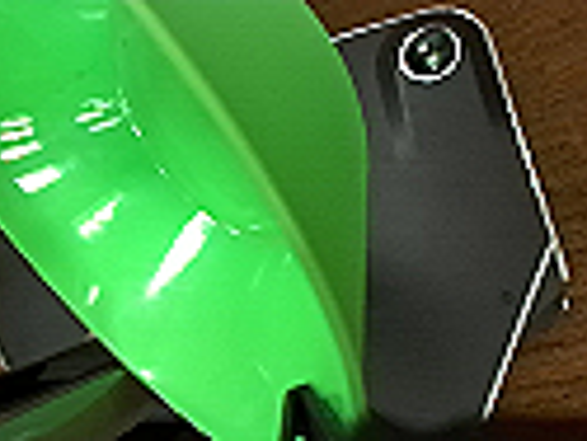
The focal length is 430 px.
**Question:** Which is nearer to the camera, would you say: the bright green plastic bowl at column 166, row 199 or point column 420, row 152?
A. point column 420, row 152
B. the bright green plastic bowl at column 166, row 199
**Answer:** B

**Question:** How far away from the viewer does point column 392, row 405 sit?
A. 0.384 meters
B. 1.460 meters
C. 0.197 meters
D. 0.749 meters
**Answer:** A

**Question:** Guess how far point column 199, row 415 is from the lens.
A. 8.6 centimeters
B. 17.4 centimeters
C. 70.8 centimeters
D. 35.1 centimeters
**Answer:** B

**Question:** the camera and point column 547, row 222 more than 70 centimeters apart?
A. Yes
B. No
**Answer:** B

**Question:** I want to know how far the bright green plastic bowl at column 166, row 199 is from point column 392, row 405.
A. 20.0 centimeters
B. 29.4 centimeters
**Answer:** B

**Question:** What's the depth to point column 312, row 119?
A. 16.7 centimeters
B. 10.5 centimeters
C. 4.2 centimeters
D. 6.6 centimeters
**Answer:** B

